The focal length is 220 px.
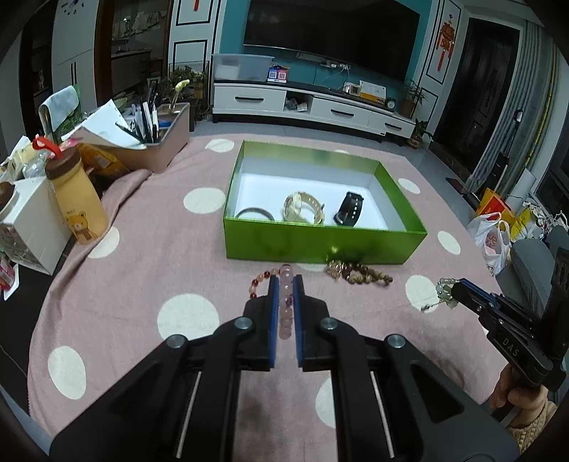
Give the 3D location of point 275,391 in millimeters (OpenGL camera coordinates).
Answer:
(-9, -166, -172)

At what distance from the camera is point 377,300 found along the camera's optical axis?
10.45 inches

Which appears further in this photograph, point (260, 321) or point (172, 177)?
point (172, 177)

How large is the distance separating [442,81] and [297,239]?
3.028 meters

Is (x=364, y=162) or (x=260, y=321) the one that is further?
(x=364, y=162)

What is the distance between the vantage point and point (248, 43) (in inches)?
55.72

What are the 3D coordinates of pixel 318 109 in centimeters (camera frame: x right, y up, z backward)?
(30.2, 102.3, -173.5)

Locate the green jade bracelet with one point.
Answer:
(444, 290)

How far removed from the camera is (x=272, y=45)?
4.788 ft

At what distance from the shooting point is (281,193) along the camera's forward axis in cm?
39.1

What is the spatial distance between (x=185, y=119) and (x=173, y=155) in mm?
99

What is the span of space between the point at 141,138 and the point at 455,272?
0.660 meters

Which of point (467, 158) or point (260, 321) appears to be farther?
point (467, 158)

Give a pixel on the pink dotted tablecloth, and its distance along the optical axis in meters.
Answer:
[117, 284], 0.213 meters

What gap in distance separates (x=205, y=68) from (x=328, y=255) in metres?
2.092

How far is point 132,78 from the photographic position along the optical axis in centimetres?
212.4

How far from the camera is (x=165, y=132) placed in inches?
14.76

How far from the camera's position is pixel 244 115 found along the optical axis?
1.722 metres

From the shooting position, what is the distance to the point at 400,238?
0.872 ft
